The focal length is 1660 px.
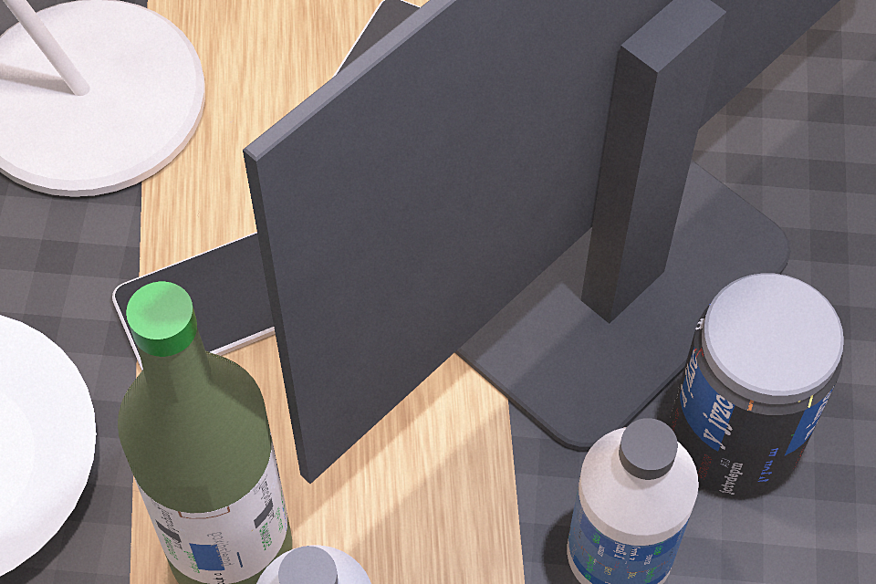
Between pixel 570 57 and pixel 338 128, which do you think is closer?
pixel 338 128

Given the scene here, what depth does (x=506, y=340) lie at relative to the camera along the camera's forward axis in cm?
107.6

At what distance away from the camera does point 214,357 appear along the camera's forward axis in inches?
32.72

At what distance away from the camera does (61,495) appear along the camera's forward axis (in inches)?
39.98

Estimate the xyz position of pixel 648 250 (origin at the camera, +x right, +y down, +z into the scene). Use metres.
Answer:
(0.132, -0.026, 1.041)

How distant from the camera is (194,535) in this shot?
2.940ft

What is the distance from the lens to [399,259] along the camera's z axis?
821 mm

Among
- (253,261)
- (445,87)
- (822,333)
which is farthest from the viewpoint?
(253,261)

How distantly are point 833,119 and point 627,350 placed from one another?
24.7 cm

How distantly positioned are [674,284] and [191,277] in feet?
1.049

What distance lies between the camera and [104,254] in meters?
1.120

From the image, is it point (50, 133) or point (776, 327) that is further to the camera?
point (50, 133)

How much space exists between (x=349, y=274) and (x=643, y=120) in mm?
200

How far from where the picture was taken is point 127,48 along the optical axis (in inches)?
46.52

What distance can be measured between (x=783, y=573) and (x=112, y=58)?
0.578 m

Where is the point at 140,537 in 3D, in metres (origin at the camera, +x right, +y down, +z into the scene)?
(-0.182, 0.150, 1.020)

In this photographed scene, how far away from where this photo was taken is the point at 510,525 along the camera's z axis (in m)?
1.025
